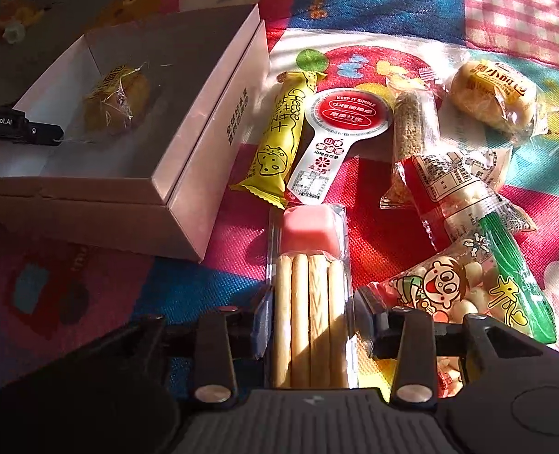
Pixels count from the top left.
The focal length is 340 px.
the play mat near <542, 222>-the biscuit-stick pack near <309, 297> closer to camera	The biscuit-stick pack.
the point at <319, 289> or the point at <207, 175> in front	The point at <319, 289>.
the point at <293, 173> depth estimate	20.0 cm.
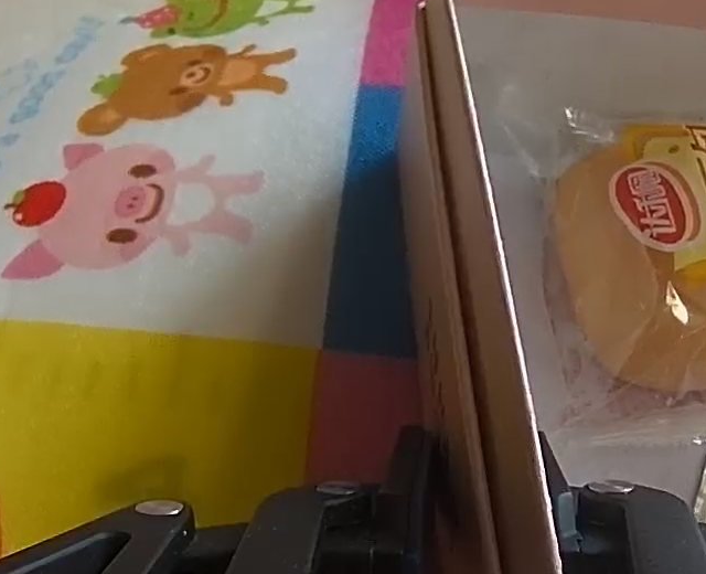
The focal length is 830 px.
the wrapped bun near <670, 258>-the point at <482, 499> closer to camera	The point at <482, 499>.
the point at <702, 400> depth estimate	17.6 cm.
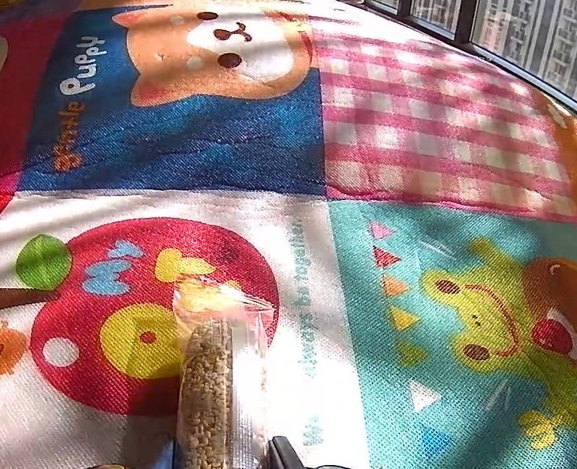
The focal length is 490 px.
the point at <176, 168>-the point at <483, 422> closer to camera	The point at <483, 422>.
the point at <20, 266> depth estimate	23.0 cm.
